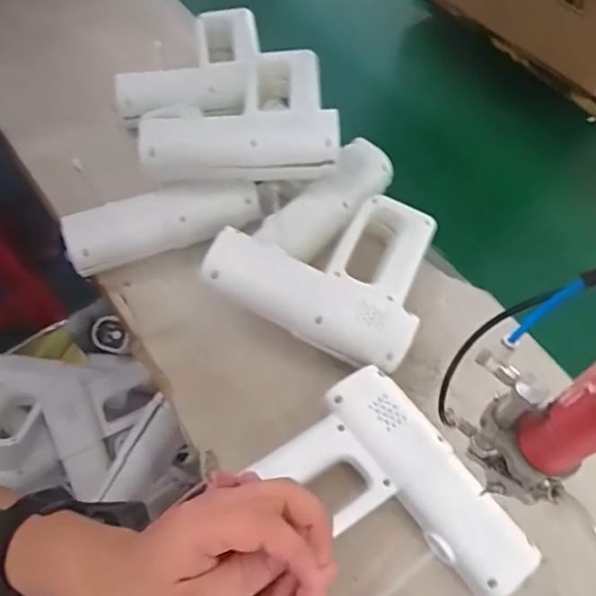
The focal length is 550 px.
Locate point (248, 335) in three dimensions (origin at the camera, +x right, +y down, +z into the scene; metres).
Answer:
(-0.053, 0.040, 0.583)

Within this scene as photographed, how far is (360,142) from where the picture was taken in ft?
2.140

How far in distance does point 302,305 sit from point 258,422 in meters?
0.119

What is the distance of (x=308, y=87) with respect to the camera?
1.983ft

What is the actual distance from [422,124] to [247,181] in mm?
602

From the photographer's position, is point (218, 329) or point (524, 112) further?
point (524, 112)

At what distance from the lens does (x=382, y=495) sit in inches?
18.16

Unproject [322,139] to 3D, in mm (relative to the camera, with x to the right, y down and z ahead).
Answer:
(26, -165, 570)

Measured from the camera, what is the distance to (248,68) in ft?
2.305

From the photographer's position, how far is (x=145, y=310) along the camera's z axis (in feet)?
1.938

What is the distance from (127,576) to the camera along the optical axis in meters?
0.293

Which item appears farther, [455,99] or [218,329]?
[455,99]

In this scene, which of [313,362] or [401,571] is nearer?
[401,571]

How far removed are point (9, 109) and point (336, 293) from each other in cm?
51.6

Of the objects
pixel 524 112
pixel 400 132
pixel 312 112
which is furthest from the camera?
pixel 400 132

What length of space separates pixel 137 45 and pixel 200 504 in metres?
0.752

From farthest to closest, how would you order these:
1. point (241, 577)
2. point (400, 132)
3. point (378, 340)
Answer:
point (400, 132) → point (378, 340) → point (241, 577)

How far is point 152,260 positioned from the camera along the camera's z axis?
62.1 cm

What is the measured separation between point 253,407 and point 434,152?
0.760 m

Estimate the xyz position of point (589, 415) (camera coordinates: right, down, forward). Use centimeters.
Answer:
(13.2, 5.3, 24.9)

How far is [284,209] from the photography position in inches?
24.25

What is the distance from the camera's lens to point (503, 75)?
92.7cm

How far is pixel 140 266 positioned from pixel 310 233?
0.640 feet
